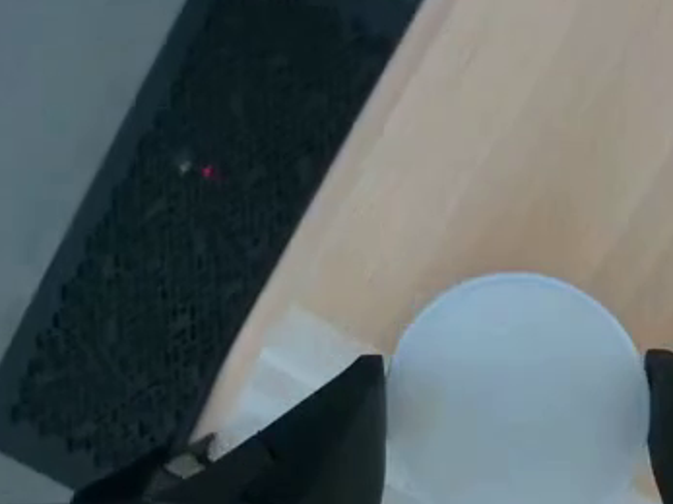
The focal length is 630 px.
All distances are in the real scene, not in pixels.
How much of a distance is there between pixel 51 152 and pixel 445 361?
1308mm

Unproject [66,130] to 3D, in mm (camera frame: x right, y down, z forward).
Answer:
(-485, -222, 1271)

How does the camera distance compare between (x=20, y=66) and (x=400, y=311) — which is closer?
(x=400, y=311)

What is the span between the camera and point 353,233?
175 millimetres

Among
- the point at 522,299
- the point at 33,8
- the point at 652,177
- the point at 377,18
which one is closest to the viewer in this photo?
the point at 522,299

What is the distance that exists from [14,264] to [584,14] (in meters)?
1.30

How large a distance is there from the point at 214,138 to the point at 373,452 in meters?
0.57

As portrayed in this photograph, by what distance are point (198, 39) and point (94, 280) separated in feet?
0.82

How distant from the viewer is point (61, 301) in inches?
25.75

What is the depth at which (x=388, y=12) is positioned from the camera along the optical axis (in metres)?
0.60

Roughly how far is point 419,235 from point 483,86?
0.04 metres

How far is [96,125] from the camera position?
1259mm

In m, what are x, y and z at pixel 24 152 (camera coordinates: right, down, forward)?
(-0.565, -0.183, 1.289)

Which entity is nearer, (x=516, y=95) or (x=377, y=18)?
(x=516, y=95)

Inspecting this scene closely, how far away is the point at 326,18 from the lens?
0.61 m

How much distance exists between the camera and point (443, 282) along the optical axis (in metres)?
0.17

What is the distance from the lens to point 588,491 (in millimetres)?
92

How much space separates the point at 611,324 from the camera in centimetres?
9.3

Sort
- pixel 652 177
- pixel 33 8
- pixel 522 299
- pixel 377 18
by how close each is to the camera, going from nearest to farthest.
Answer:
pixel 522 299 < pixel 652 177 < pixel 377 18 < pixel 33 8

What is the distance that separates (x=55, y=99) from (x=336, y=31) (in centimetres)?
84.3

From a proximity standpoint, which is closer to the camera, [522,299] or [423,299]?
[522,299]

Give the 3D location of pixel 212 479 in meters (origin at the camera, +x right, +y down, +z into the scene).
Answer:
(-0.012, 0.024, 0.067)

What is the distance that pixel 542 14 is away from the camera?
16.7 cm
